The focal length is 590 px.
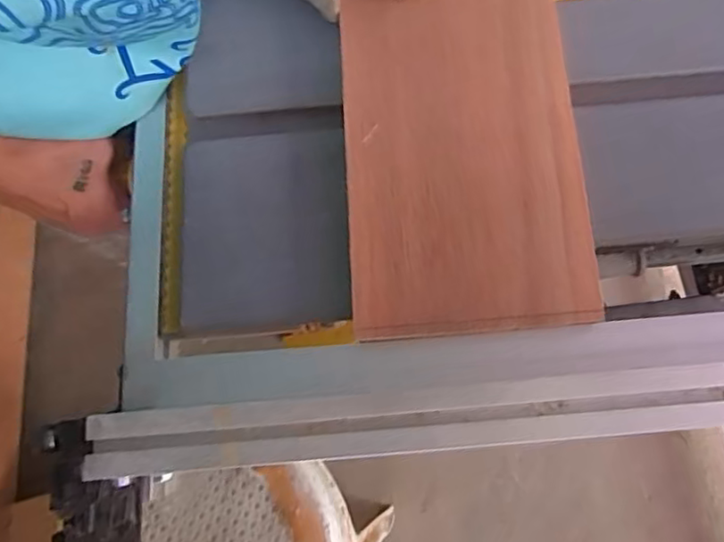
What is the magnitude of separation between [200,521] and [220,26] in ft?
2.000

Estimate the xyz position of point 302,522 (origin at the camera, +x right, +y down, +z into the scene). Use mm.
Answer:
(-70, 312, 763)

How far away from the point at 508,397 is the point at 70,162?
34.6cm

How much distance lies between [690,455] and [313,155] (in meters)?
1.024

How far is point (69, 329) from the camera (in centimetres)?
135.0

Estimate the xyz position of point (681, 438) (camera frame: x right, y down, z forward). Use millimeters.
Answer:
(610, 315, 1080)

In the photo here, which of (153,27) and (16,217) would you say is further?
(16,217)

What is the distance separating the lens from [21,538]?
1.146 meters

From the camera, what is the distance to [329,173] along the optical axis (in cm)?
40.9

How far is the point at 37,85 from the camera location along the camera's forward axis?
0.394m

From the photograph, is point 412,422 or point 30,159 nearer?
point 412,422

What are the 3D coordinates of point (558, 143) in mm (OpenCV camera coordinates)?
(130, -84, 370)

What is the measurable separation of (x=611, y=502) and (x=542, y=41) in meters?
0.994

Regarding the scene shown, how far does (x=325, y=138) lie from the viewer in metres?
0.409

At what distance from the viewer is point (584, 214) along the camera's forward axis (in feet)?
1.175

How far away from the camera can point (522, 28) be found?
0.391 m

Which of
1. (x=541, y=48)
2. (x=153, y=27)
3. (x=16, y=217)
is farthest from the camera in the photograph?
(x=16, y=217)

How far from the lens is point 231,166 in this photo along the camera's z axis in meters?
0.413

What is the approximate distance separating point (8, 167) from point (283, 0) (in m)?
0.229

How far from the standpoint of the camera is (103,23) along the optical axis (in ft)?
1.010

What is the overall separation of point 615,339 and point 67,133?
1.297ft

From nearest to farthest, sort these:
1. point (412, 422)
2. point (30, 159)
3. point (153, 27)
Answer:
point (412, 422) → point (153, 27) → point (30, 159)

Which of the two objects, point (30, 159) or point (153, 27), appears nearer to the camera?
point (153, 27)
